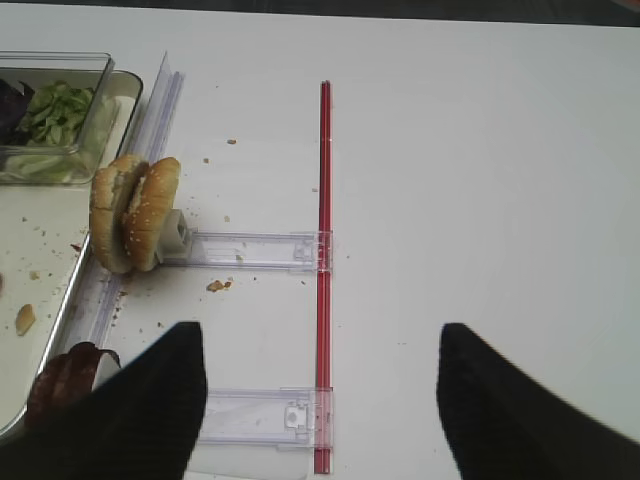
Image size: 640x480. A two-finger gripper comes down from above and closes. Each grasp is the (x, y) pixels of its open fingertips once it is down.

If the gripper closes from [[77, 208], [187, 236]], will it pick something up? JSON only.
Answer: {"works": true}

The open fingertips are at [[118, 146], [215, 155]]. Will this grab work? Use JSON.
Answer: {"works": false, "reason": "misses"}

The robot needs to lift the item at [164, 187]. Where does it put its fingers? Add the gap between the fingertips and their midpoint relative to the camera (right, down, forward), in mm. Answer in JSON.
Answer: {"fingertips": [[81, 199], [203, 212]], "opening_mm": 88, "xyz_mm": [-130, -14, 352]}

